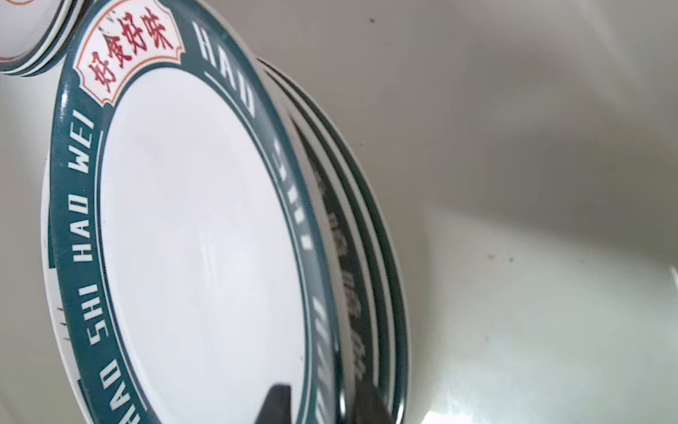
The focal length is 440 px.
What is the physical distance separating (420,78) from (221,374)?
0.121 meters

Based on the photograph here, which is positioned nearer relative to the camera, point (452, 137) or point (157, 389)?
point (452, 137)

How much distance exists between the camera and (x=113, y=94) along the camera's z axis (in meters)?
0.162

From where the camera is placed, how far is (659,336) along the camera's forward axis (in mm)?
111

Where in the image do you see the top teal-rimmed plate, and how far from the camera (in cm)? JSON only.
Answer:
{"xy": [198, 244], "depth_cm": 16.5}

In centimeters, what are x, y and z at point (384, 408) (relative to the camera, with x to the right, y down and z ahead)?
(0.8, 3.5, 9.0)

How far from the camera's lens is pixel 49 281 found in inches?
8.00

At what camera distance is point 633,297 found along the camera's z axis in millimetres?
112

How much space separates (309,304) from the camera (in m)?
0.093

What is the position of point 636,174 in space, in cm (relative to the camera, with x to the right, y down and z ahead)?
(7.0, -0.9, 10.6)

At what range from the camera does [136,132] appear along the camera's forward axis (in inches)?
6.48

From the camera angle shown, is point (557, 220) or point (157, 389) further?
point (157, 389)

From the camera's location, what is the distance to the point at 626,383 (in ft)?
0.382

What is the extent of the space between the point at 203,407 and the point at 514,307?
0.121m

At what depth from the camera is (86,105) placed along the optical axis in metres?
0.172

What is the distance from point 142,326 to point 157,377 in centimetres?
2.1

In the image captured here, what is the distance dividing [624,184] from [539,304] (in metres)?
0.036

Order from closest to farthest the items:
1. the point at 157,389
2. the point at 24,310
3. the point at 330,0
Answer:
the point at 330,0, the point at 157,389, the point at 24,310
